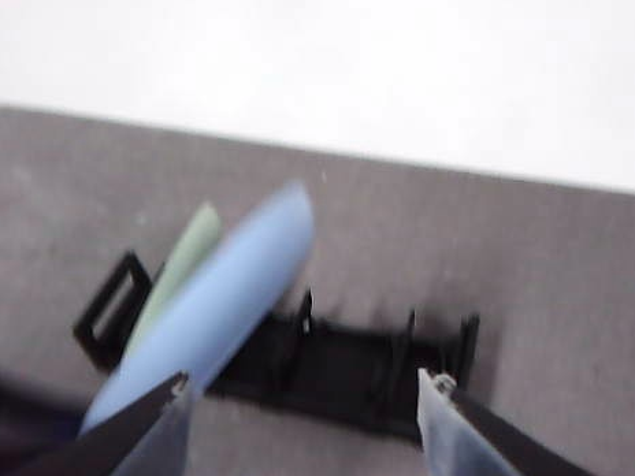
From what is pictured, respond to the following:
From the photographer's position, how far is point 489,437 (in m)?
0.099

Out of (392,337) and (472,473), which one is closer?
(472,473)

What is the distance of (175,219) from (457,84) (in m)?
0.410

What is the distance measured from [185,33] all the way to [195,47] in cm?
2.2

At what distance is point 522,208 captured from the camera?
0.807m

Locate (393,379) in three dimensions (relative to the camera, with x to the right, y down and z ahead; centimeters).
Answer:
(7.5, 14.1, 60.6)

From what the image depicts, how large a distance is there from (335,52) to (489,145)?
0.237 meters

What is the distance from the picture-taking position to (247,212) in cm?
84.6

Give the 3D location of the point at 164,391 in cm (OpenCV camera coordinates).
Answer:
(-2.8, 2.8, 11.3)

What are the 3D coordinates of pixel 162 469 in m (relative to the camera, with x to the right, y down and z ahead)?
(-0.027, 0.040, 0.105)

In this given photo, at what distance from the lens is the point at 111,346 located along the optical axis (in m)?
0.667

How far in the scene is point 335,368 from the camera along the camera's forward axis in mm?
657

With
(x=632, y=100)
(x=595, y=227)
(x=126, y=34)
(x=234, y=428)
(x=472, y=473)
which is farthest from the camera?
(x=126, y=34)

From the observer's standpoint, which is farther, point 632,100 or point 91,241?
point 91,241

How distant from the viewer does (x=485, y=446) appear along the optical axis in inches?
3.82

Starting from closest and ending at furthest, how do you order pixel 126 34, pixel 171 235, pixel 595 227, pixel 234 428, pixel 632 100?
pixel 234 428 → pixel 632 100 → pixel 595 227 → pixel 171 235 → pixel 126 34

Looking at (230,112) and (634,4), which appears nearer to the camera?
(634,4)

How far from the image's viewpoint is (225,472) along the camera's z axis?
0.596 metres

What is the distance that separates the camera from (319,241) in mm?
797

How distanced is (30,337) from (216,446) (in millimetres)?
278

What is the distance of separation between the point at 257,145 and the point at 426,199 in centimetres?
27.7

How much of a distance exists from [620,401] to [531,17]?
0.419 metres

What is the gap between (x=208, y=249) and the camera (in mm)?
583
